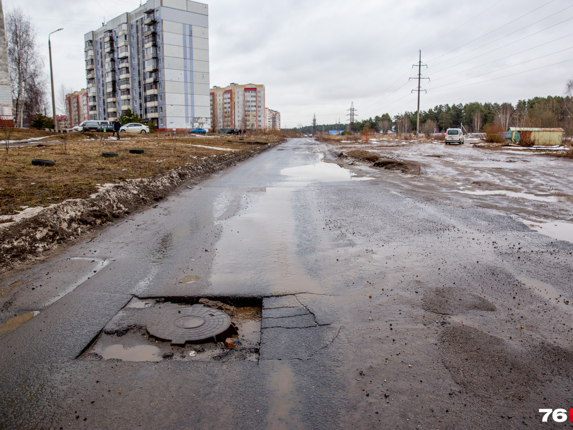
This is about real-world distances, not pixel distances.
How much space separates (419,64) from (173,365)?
76340 millimetres

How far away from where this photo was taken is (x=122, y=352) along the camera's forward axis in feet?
10.1

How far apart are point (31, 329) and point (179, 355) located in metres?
1.44

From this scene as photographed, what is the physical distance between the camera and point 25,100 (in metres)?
55.0

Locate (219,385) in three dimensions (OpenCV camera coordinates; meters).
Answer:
(-0.46, 1.18, 2.62)

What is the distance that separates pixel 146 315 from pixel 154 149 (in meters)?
20.0

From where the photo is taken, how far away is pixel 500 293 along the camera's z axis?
13.1ft

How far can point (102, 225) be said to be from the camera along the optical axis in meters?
7.22

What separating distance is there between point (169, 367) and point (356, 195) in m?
8.15

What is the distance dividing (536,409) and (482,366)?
1.43 ft

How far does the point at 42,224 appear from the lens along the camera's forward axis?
19.8 ft

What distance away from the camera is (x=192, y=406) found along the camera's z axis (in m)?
2.42

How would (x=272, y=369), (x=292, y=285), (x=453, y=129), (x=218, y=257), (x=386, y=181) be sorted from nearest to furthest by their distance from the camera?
1. (x=272, y=369)
2. (x=292, y=285)
3. (x=218, y=257)
4. (x=386, y=181)
5. (x=453, y=129)

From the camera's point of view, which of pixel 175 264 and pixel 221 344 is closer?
pixel 221 344

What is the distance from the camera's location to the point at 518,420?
88.6 inches

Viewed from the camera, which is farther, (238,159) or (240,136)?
(240,136)

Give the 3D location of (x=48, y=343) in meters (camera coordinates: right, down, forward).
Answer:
(-1.96, 1.06, 3.16)

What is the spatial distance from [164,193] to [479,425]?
32.1 ft

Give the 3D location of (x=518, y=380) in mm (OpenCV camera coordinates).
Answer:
(1619, 1154, 2588)

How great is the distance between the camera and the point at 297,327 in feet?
11.2

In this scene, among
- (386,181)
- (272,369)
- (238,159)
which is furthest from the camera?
(238,159)

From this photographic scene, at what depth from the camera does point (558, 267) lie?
467 cm

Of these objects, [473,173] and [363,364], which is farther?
[473,173]
